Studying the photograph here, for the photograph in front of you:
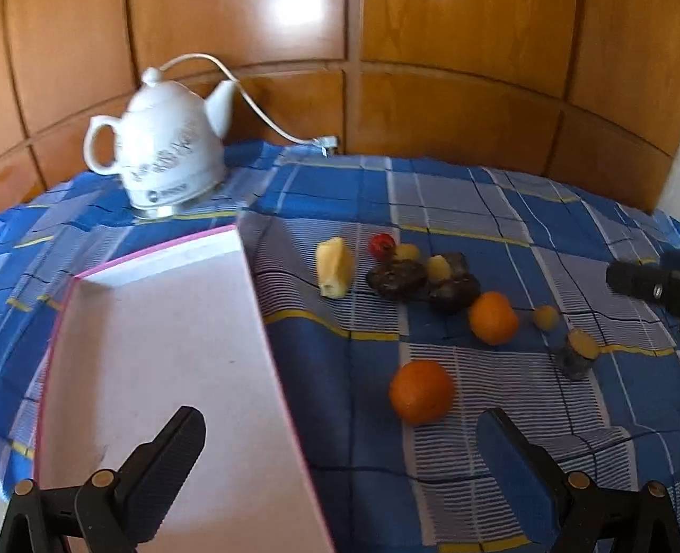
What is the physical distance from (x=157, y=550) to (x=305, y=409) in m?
0.132

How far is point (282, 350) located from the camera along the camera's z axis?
8.42 inches

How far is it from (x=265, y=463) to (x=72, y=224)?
0.452 m

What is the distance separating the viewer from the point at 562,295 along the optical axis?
28.4 centimetres

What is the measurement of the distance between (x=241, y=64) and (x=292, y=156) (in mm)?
187

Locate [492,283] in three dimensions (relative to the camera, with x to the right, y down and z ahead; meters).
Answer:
(0.148, 0.004, 0.292)

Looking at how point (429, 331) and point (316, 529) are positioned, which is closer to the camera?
point (316, 529)

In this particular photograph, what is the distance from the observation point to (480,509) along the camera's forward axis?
139 millimetres

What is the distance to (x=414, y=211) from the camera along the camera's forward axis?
1.242ft

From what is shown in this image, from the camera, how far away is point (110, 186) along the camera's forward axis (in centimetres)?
45.7

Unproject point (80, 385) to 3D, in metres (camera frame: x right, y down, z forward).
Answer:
(-0.211, 0.081, 0.191)

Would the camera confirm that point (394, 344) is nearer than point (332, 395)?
No

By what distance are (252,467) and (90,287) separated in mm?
249

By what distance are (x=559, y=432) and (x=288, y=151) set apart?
0.534 metres

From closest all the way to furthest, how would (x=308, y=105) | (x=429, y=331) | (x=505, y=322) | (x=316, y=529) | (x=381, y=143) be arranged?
(x=316, y=529) → (x=505, y=322) → (x=429, y=331) → (x=308, y=105) → (x=381, y=143)

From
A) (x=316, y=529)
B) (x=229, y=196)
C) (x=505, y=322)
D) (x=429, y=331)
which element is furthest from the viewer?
(x=229, y=196)

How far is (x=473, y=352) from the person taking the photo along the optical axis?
23.0cm

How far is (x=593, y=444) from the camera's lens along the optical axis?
151 millimetres

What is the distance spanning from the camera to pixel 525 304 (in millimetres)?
274

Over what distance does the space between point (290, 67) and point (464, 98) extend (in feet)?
0.936

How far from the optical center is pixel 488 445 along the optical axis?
8.6cm

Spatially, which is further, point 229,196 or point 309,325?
point 229,196

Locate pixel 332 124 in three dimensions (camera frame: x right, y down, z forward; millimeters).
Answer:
(-12, -257, 507)
